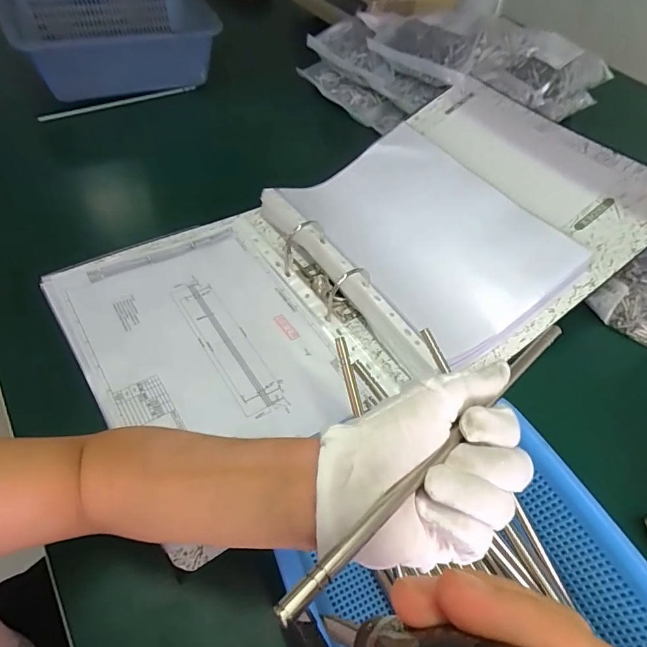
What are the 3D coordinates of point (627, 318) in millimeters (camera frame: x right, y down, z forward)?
(333, -4, 475)

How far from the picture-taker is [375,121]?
707 millimetres

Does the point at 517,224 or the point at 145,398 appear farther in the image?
the point at 517,224

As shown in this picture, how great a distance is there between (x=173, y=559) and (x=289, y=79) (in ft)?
2.427

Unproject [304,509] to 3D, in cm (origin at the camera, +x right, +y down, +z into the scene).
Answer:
(-0.9, 8.4, 18.6)

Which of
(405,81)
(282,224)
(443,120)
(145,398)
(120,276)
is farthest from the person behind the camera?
(405,81)

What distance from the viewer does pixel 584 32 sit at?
151.1 centimetres

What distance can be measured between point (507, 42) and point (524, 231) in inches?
12.69

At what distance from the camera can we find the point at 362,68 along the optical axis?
2.268ft

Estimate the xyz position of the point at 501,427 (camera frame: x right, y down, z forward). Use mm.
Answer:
(84, 50, 202)

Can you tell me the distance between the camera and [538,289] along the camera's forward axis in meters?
0.459

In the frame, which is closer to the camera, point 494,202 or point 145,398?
point 145,398

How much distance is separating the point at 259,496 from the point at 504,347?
1.110ft

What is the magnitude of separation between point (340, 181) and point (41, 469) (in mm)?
449

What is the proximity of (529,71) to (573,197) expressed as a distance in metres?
0.317

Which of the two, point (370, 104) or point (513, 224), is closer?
point (513, 224)

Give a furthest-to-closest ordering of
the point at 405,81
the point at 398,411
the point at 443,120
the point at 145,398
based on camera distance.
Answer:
the point at 405,81 > the point at 443,120 > the point at 145,398 > the point at 398,411

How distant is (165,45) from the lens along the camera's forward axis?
2.064 ft

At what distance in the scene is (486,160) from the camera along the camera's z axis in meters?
0.569

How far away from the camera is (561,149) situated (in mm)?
534

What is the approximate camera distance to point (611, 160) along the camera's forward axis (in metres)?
0.510

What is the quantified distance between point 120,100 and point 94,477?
1.993ft

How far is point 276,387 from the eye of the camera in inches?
15.52
